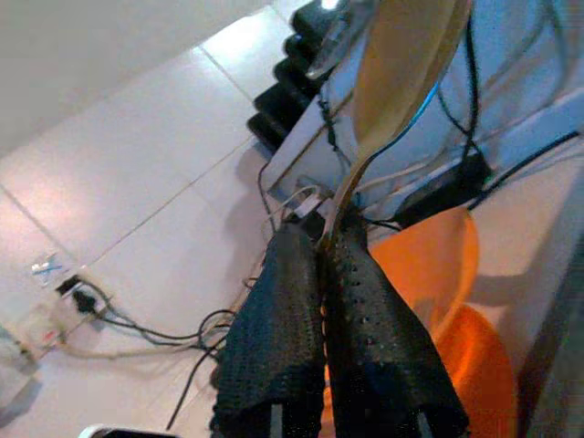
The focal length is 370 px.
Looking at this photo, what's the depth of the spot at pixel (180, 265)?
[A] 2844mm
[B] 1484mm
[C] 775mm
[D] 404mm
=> C
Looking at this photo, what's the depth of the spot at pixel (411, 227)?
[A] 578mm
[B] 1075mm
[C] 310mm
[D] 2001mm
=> C
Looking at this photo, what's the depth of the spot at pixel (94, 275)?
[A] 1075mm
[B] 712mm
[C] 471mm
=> B
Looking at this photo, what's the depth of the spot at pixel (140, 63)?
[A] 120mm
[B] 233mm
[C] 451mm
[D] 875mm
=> D
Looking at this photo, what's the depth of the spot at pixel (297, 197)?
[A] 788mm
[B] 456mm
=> A
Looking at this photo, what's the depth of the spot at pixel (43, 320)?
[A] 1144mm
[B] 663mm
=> B
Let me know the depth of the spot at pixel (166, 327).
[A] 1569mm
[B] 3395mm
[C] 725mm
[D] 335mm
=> C
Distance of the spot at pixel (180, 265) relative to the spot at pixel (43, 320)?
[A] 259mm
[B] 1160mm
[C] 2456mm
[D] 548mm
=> A
